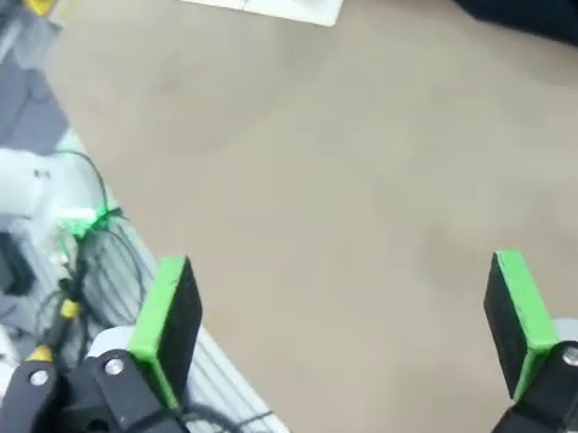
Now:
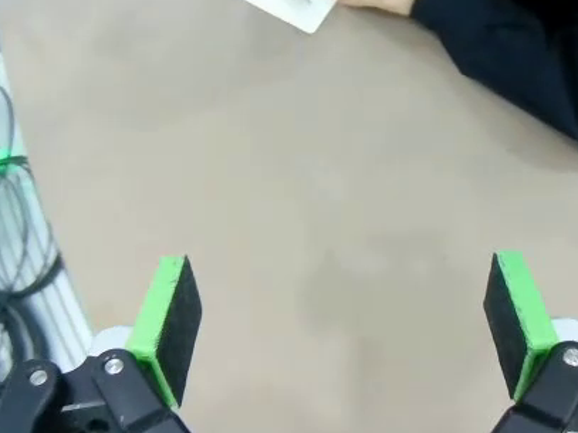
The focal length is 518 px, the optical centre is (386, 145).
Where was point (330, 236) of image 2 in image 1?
[394, 200]
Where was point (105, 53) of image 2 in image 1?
[160, 97]
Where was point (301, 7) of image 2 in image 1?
[316, 5]
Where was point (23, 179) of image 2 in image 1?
[125, 227]
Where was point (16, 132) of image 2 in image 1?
[106, 189]
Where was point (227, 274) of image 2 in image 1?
[314, 258]
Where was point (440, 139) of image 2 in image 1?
[472, 86]
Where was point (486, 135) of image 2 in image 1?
[513, 70]
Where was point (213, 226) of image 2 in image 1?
[291, 219]
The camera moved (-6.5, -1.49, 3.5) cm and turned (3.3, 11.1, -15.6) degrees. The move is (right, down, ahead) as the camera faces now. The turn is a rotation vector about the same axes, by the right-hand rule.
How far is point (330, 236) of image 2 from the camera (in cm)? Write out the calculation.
Match in image 1: (394, 200)
Lens distortion: small
Without the rotation = (394, 200) rotated by (-3.3, -11.1, 15.6) degrees = (274, 218)
Parallax in x = 274 − 330 = -56 px
Pixels from centre = 274 − 386 = -112 px
Depth = (focal length × move right − pixels from centre × move ahead) ÷ parallax = (518 × (-6.5) − (-112) × 3.5) ÷ (-56) = (-3367 − (-392)) ÷ (-56) = -2975 ÷ (-56) = 53.1 cm
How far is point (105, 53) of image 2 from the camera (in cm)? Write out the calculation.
Match in image 1: (160, 97)
Lens distortion: too large to triangulate
Estimated depth ≈ 59.2 cm
